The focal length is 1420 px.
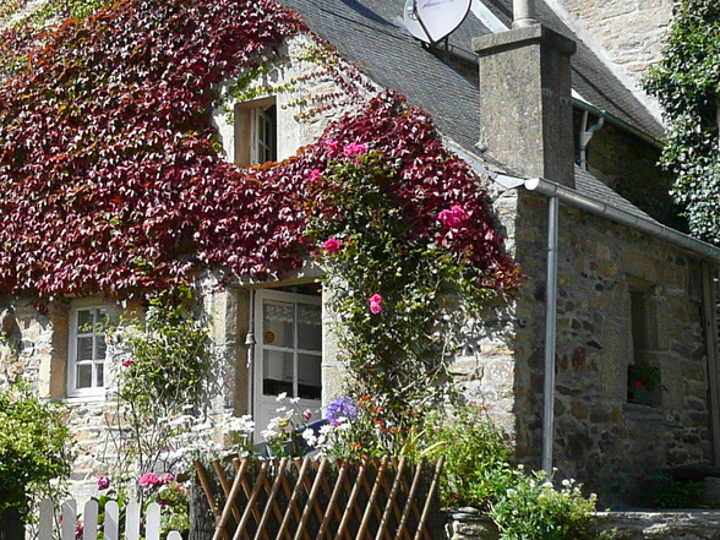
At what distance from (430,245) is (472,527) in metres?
2.56

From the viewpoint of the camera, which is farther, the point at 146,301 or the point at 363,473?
the point at 146,301

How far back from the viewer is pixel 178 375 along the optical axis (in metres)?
11.9

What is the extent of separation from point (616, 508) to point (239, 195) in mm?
3927

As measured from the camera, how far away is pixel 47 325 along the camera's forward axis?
41.6 feet

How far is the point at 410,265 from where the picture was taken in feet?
36.9

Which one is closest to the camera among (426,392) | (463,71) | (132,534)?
(132,534)

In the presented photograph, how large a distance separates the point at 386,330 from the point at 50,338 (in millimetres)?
3307

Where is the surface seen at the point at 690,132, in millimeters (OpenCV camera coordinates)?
(3946, -1688, 17976)

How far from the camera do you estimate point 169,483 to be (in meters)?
9.61

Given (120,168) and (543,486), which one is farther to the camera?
(120,168)

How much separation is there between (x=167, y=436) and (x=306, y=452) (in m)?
1.81

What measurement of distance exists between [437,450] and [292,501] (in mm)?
1607

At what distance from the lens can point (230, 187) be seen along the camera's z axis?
39.0ft

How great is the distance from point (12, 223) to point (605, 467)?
18.3 feet

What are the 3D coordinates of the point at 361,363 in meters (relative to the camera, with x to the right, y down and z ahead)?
(0.00, 0.71, 11.12)

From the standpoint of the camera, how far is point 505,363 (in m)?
10.9

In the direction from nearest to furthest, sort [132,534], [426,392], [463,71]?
[132,534] < [426,392] < [463,71]

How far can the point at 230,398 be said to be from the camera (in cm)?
1169

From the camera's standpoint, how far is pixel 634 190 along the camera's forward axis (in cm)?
1742

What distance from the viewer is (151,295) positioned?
39.5 ft

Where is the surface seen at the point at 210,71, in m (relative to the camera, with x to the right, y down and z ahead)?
(-1.31, -1.75, 12.41)
